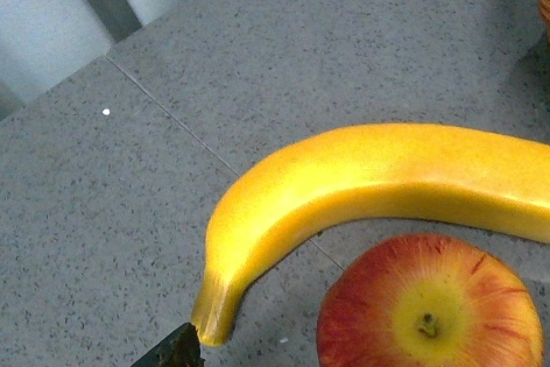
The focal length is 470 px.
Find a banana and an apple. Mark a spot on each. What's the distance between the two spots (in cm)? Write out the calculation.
Banana: pixel (473, 177), depth ≈ 18.4 cm
Apple: pixel (431, 343), depth ≈ 12.5 cm
Difference across the image ≈ 5.8 cm
Depth difference = 18.4 − 12.5 = 5.9 cm
Total distance = √(difference across the image² + depth difference²) = √(5.8² + 5.9²) = 8.3 cm
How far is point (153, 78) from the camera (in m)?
0.298
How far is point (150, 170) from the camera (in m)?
0.257
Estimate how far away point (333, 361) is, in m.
0.126
